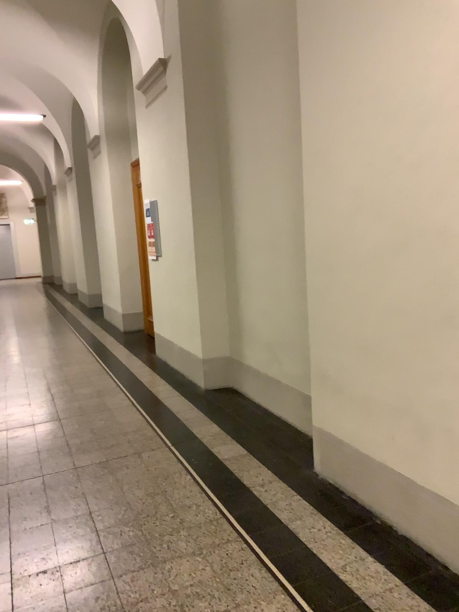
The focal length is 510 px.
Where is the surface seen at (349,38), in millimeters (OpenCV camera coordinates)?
(554, -1199, 2346)

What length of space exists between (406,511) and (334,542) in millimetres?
355

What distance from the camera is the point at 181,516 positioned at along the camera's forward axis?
8.57 ft

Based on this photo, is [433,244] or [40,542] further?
[40,542]

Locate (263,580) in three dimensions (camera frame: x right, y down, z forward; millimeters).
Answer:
(143, 1165, 2113)

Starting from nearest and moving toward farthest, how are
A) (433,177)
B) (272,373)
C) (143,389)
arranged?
(433,177) < (272,373) < (143,389)

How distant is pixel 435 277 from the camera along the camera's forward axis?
2.02 metres

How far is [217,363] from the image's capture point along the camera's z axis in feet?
15.3

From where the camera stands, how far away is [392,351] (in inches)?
91.0

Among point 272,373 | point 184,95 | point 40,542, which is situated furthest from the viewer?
point 184,95

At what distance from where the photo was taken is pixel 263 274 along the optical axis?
3.97 metres

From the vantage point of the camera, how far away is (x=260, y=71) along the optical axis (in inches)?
143

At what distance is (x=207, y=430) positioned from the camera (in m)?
3.75

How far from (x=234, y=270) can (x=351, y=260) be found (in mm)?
2038

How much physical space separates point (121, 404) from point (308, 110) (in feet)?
9.46

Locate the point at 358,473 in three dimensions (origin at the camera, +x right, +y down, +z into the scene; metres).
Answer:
(0.67, 0.90, 2.64)

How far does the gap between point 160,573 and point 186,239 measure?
3104 mm

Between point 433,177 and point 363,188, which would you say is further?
point 363,188

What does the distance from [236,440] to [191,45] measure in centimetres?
334

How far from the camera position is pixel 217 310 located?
4629mm

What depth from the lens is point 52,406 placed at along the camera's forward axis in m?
4.40

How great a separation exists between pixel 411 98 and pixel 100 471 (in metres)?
2.66

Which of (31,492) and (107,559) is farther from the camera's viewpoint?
(31,492)
